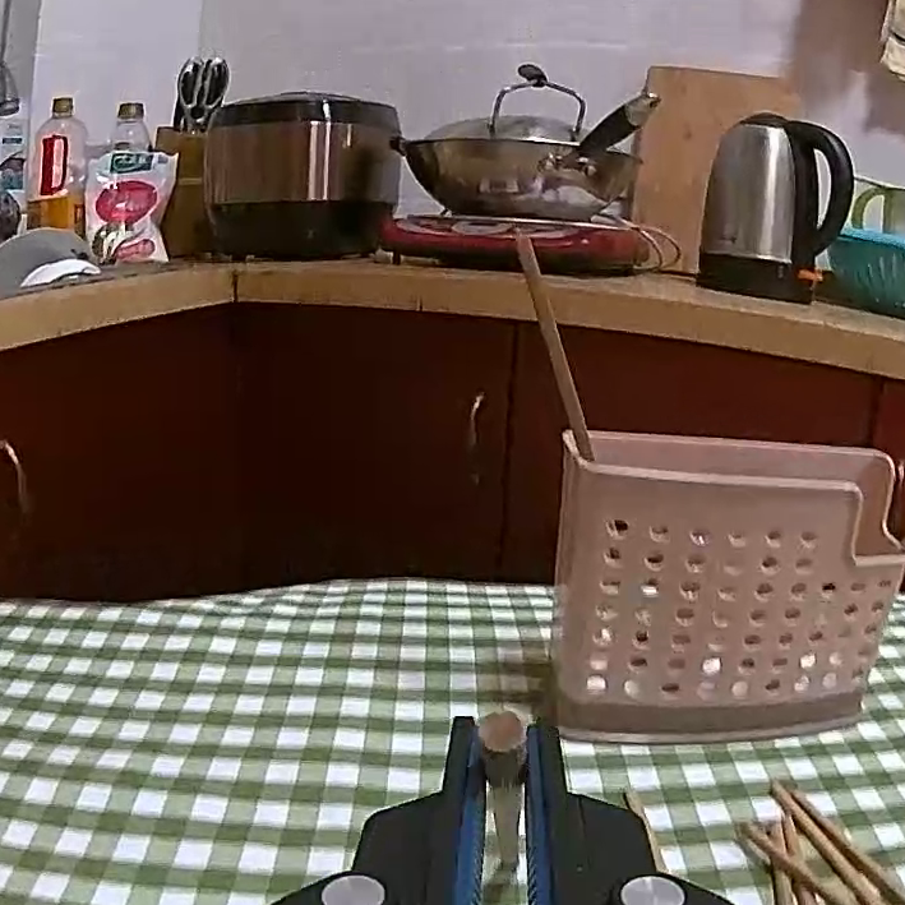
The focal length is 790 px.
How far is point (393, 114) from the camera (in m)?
1.036
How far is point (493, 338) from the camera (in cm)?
80.2
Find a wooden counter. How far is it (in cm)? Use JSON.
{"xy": [760, 317], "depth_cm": 69.8}
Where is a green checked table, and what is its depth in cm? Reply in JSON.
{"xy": [124, 748], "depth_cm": 35.8}
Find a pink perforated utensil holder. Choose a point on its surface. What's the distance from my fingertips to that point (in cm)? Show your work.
Where the fingertips would meet: pixel (505, 754), depth ≈ 13.1 cm
Pink perforated utensil holder: pixel (718, 608), depth ≈ 37.2 cm
Forward = object depth - fingertip depth = 37.2 - 13.1 = 24.1 cm
Right of the fingertips ≈ 10.2 cm
Down from the fingertips ≈ -0.6 cm
Straight-line distance = √(forward² + right² + down²) = √(24.1² + 10.2² + (-0.6)²) = 26.2 cm
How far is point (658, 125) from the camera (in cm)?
113.7
